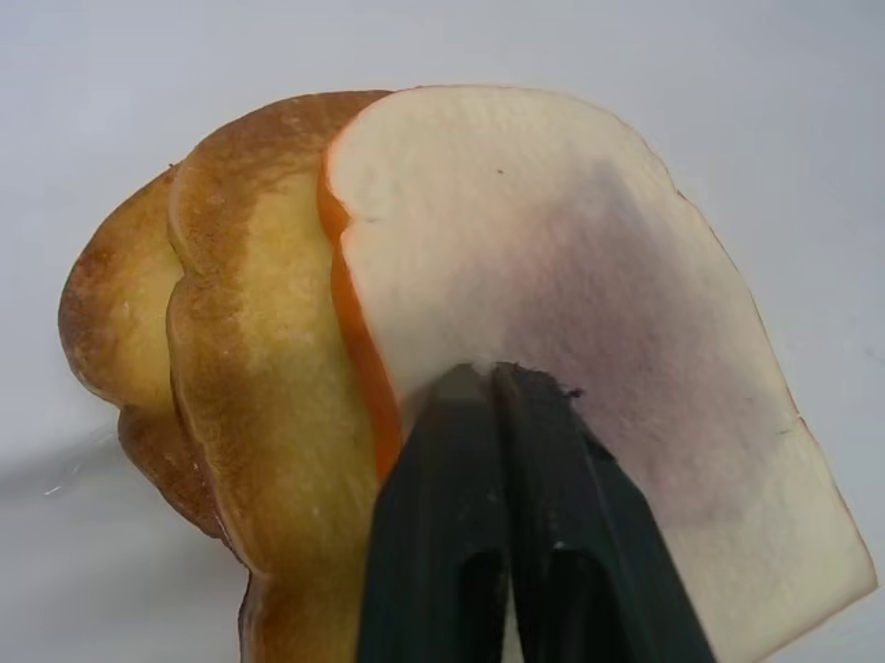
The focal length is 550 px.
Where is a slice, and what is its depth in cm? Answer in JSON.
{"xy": [268, 397], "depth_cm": 9.5}
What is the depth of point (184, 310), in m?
0.097
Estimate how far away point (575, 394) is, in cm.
10.4
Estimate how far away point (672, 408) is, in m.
0.110
